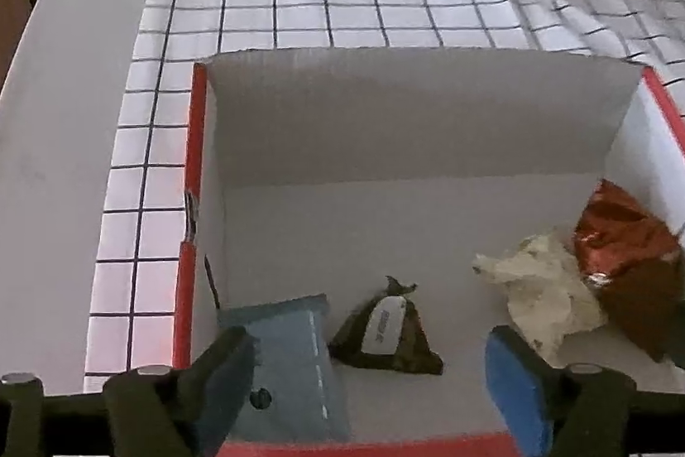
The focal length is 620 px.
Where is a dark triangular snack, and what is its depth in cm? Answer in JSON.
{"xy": [388, 327], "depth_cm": 31.6}
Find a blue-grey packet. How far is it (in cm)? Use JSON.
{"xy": [294, 360], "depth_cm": 31.5}
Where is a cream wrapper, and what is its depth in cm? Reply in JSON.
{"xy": [538, 291], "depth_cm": 33.3}
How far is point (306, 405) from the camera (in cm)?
30.7
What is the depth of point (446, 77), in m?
0.36
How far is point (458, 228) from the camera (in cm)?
40.5
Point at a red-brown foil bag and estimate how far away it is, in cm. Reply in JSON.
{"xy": [629, 257], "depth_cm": 33.2}
